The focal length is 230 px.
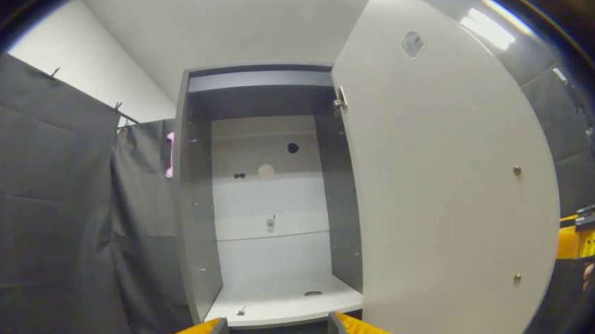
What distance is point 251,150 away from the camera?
2.366 feet

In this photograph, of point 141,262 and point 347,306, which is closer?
point 347,306

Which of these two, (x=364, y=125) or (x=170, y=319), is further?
(x=170, y=319)

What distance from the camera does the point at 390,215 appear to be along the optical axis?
335mm

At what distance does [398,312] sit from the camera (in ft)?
0.869

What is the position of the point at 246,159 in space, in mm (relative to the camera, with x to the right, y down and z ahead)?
(-164, -29, 710)

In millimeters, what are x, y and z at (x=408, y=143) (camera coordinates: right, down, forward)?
(161, -44, 295)

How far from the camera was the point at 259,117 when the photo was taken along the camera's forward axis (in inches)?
29.86

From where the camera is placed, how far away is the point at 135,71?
1.816 m

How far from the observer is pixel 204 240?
1.521 feet

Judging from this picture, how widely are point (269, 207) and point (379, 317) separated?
1.557 feet

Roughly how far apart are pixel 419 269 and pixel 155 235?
41.52 inches

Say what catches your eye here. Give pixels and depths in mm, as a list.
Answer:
- dark cabinet [194,226]: 409 mm
- white shelf [279,305]: 405 mm

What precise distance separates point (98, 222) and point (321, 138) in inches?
42.62

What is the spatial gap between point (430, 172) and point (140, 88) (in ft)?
8.894

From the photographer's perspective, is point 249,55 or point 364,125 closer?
point 364,125

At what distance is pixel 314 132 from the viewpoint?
30.31 inches

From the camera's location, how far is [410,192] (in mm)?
292
